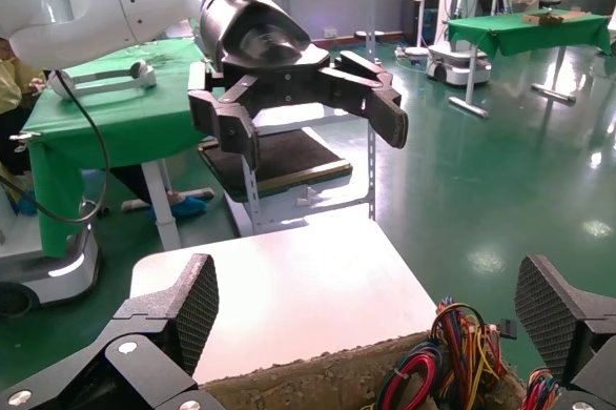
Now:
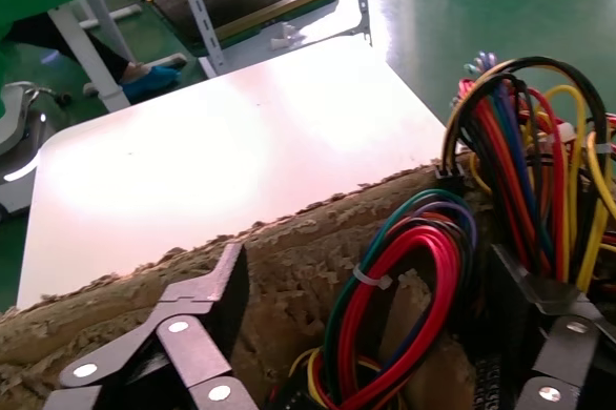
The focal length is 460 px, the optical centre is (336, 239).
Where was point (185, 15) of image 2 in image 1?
[229, 168]
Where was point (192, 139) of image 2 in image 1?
[252, 275]
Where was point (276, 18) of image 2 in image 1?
[302, 181]
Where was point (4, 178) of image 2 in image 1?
[48, 273]
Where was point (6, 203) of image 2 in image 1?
[41, 295]
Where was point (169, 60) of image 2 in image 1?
[200, 192]
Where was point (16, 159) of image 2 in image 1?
[62, 258]
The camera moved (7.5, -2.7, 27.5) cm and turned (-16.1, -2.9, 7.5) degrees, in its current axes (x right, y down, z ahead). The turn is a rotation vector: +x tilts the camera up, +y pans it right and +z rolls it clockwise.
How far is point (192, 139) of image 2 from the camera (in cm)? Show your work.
Same point in image 1: (252, 275)
Lens distortion: small
Without the rotation = (252, 275) rotated by (16.1, 2.9, -7.5) degrees = (272, 154)
Parallax in x = 272 - 192 = 80 px
Pixels from centre = 272 - 336 = -64 px
Depth = (focal length * move right - pixels from centre * move ahead) / parallax = (460 * 7.5 - (-64) * 27.5) / 80 = (3450 - (-1760)) / 80 = 5210 / 80 = 65.1 cm
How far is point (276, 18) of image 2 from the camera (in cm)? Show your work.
Same point in image 1: (302, 181)
Lens distortion: small
Without the rotation = (302, 181) rotated by (16.1, 2.9, -7.5) degrees = (307, 46)
Parallax in x = 307 - 276 = 31 px
Pixels from centre = 307 - 336 = -29 px
Depth = (focal length * move right - pixels from centre * move ahead) / parallax = (460 * 7.5 - (-29) * 27.5) / 31 = (3450 - (-797.5)) / 31 = 4247.5 / 31 = 137.0 cm
